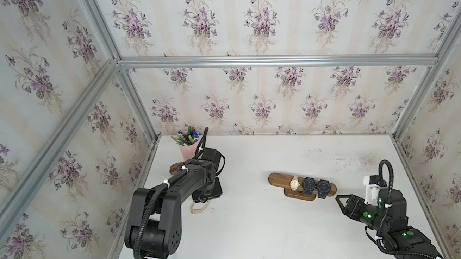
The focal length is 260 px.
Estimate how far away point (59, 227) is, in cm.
71.2
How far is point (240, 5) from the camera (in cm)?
85.0
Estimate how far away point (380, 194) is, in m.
0.66
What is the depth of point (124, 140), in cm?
102.6
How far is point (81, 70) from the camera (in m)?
0.79
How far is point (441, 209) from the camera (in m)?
0.98
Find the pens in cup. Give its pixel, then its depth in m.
(188, 138), 1.034 m
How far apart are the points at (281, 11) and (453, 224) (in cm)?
96.3
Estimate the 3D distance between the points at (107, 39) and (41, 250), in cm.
67.0
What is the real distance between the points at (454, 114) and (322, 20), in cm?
58.1
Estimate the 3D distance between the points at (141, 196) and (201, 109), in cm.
69.9
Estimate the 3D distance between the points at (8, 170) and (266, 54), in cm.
81.0
